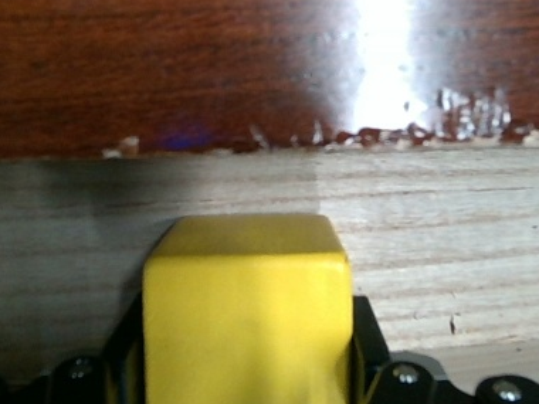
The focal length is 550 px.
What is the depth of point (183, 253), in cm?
13.2
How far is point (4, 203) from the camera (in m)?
0.17
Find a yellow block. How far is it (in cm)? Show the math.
Pixel: (247, 292)
Endpoints: (145, 337), (351, 333)
Size in the image = √((351 - 145)² + (337 - 333)²) = 206 px
Physical size ≈ 4.8 cm
Depth = focal length × physical size / size in the image = 550 × 4.8 / 206 = 12.8 cm
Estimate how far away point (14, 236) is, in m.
0.17
